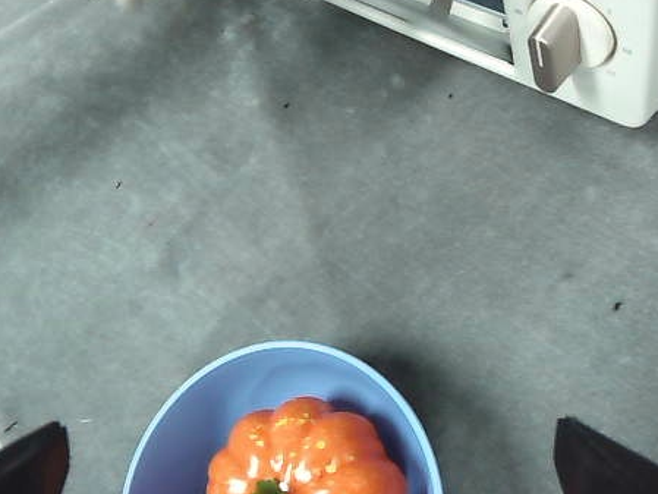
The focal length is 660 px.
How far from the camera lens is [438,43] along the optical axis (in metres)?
0.343

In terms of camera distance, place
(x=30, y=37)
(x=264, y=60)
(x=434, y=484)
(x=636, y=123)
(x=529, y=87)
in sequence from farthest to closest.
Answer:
1. (x=30, y=37)
2. (x=264, y=60)
3. (x=529, y=87)
4. (x=636, y=123)
5. (x=434, y=484)

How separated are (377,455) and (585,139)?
181mm

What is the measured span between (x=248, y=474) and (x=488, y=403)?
4.28 inches

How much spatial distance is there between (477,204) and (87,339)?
231 mm

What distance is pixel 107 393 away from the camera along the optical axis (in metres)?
0.359

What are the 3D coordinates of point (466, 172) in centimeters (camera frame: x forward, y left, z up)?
(33.6, -6.9, 3.7)

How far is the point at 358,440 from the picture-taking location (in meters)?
0.250

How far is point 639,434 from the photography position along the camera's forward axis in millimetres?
263

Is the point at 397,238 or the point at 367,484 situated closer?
the point at 367,484

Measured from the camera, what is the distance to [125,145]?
1.414ft

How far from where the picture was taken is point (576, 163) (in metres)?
0.318

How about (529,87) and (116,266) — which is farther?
(116,266)

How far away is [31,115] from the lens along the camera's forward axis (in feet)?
1.566

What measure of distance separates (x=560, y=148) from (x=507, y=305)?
0.082 m

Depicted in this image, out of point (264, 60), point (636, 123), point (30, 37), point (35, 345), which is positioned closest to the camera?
point (636, 123)

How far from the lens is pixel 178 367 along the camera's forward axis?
35.0 cm

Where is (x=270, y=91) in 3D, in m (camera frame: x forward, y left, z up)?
(0.404, 0.036, 0.094)

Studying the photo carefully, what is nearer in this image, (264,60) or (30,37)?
(264,60)

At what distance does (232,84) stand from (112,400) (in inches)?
8.05

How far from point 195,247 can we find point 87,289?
0.247 ft

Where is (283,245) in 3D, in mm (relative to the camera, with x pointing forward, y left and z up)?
(357, 25, 1)

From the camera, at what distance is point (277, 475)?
0.813ft
